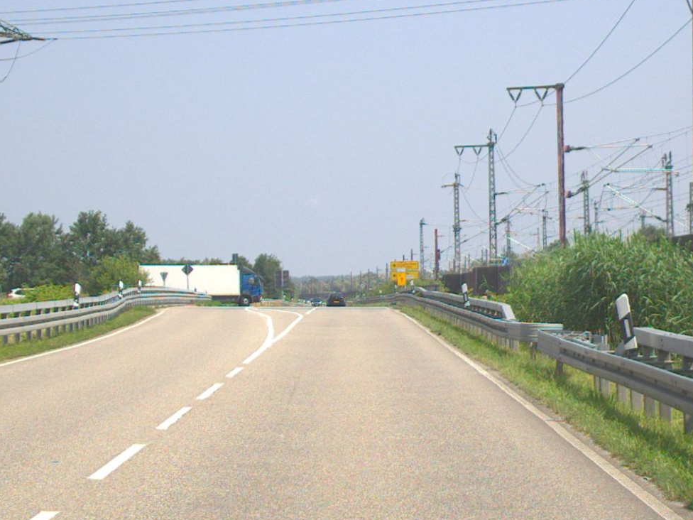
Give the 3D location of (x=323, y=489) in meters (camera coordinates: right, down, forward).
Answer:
(-0.16, 1.60, 17.02)

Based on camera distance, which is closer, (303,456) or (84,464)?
(84,464)

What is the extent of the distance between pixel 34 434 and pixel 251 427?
7.56 feet

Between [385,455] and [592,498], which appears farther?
[385,455]

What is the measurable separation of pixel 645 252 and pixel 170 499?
31924 mm

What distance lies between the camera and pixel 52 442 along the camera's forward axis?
2162 centimetres

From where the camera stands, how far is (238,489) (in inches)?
667

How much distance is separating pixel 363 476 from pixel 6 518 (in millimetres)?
3887

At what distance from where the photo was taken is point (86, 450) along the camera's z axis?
20641mm

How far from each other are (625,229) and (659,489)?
30.8 meters

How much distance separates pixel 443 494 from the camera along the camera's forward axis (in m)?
16.8

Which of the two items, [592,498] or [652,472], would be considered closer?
[592,498]

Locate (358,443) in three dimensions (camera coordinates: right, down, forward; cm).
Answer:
(11, 164, 2178)

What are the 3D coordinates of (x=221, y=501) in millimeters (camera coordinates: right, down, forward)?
(-824, 1589, 16105)

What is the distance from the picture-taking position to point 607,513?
15458 millimetres

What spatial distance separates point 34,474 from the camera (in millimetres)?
17991

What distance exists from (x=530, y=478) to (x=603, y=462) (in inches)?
64.3

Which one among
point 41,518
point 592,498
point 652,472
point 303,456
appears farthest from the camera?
point 303,456

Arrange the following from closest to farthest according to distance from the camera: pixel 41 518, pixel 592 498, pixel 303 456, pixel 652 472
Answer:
pixel 41 518 < pixel 592 498 < pixel 652 472 < pixel 303 456

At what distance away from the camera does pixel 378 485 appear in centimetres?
1746

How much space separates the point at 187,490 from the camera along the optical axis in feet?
55.3

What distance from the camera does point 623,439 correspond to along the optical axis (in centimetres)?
2146

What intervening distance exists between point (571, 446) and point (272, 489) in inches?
204
